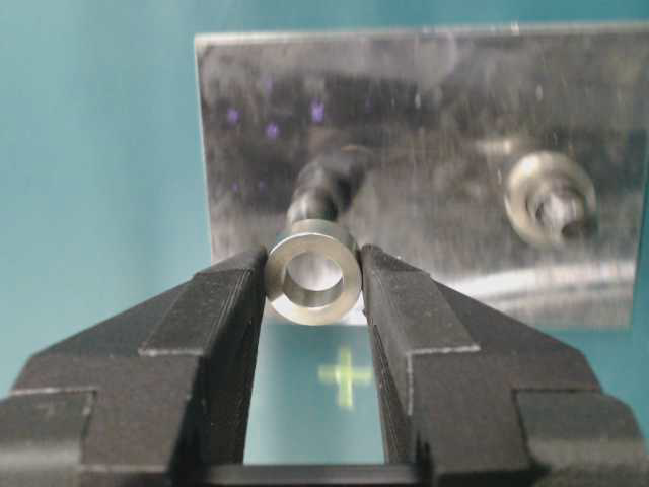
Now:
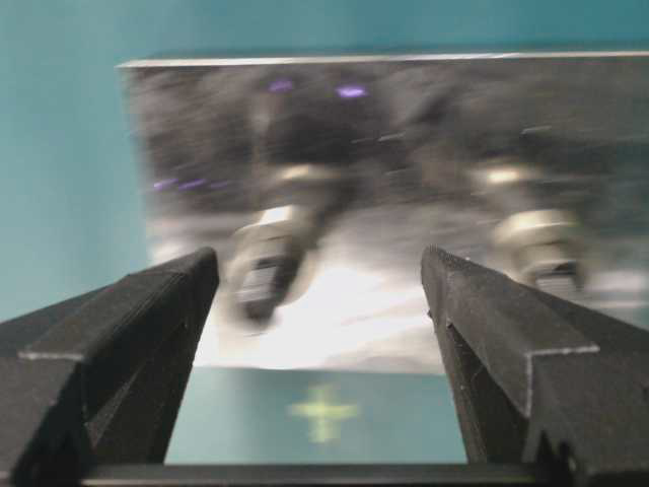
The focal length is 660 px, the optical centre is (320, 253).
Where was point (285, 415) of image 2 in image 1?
[314, 377]
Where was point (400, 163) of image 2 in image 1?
[424, 126]
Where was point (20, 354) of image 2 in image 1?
on the gripper
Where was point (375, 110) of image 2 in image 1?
[404, 80]
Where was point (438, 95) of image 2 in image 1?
[457, 67]
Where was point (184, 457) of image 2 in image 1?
hidden
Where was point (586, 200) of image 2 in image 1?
[584, 157]
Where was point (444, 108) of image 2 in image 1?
[462, 77]
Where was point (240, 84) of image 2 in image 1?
[291, 58]
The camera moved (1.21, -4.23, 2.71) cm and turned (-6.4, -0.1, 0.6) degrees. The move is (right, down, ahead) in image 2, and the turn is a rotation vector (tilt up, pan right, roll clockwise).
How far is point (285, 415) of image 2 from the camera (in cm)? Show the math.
Match in image 1: (314, 377)
Lens distortion: small
With the camera's turn undone = (314, 377) rotated by (6.4, 0.1, -0.6) degrees = (316, 302)
Disparity in y = 302 - 415 = -113 px
Pixels from centre = 302 - 253 = 49 px
Depth = (focal length · move down - pixels from centre · move ahead) / disparity = (660 · (-4.23) - 49 · 2.71) / (-113) = (-2791.8 - 132.79) / (-113) = -2924.59 / (-113) = 25.9 cm
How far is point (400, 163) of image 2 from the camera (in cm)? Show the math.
Match in image 1: (424, 126)
Lens distortion: small
With the camera's turn undone = (424, 126) rotated by (6.4, 0.1, -0.6) degrees = (426, 46)
Disparity in y = 46 - 163 = -117 px
Pixels from centre = 46 - 253 = -207 px
Depth = (focal length · move down - pixels from centre · move ahead) / disparity = (660 · (-4.23) - (-207) · 2.71) / (-117) = (-2791.8 - (-560.97)) / (-117) = -2230.83 / (-117) = 19.1 cm
